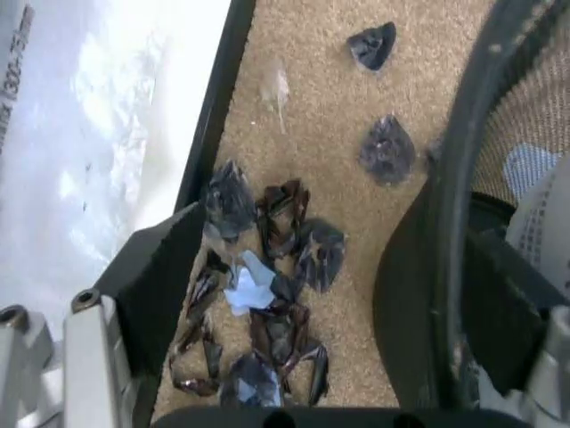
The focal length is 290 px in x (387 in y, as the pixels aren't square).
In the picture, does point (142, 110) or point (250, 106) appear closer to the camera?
point (142, 110)

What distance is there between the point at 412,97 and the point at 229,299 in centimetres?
26.6

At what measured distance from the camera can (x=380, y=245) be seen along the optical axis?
312 mm

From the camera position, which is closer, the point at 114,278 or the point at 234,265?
the point at 114,278

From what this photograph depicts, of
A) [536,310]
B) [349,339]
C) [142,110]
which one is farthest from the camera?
[349,339]

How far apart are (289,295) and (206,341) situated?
99mm

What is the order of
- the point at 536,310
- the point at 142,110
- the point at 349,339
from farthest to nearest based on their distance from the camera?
the point at 349,339 → the point at 142,110 → the point at 536,310

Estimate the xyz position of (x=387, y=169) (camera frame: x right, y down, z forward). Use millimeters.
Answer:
(116, -38, 320)

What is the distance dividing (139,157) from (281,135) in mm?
156

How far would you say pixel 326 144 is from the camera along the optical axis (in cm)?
33.1

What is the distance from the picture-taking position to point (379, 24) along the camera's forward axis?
1.125 ft

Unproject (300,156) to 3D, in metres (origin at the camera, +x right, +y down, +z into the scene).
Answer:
(0.020, -0.051, 0.333)

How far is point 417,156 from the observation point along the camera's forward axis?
0.318m

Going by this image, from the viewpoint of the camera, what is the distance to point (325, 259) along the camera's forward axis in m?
0.317

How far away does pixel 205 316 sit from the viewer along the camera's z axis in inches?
12.56

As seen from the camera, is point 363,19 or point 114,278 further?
point 363,19

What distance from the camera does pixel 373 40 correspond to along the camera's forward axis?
0.333 metres

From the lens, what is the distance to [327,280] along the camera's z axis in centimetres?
31.4

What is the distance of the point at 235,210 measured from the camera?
12.90 inches

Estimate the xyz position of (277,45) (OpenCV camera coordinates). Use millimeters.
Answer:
(-7, -155, 353)

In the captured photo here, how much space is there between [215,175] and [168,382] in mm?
179

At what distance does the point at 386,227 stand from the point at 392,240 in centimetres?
1.9

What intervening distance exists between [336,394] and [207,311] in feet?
0.497
